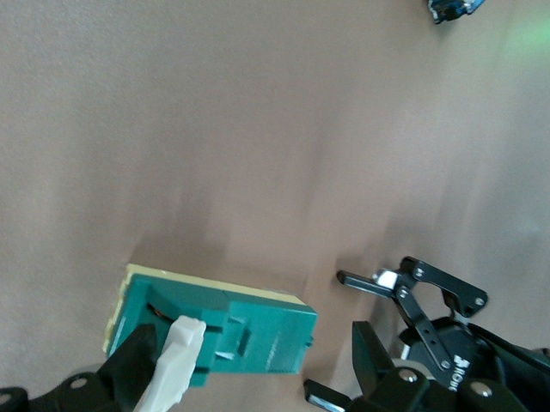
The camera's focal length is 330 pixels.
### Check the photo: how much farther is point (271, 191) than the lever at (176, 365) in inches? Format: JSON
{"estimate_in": 3.5}

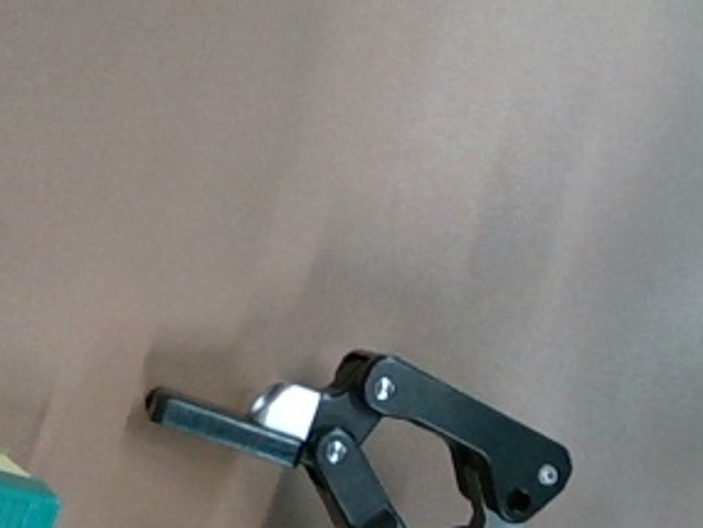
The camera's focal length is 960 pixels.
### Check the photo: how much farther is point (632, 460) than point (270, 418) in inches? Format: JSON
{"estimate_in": 7.1}

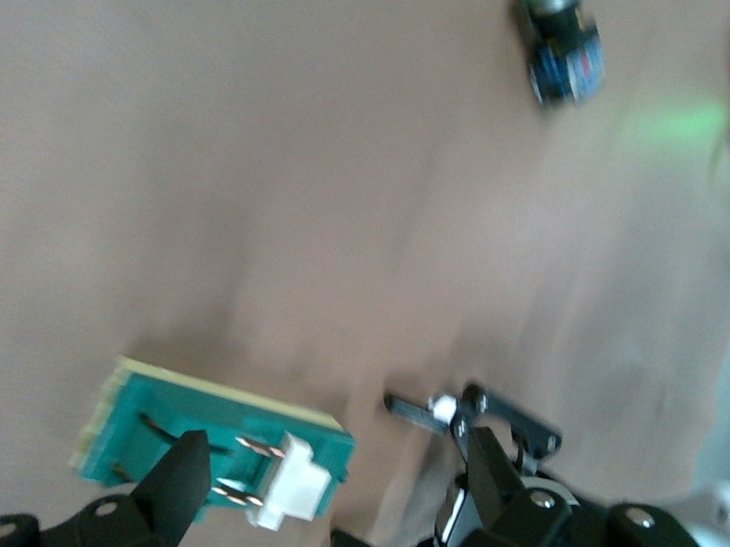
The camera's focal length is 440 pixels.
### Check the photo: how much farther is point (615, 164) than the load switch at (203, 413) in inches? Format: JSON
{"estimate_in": 7.2}

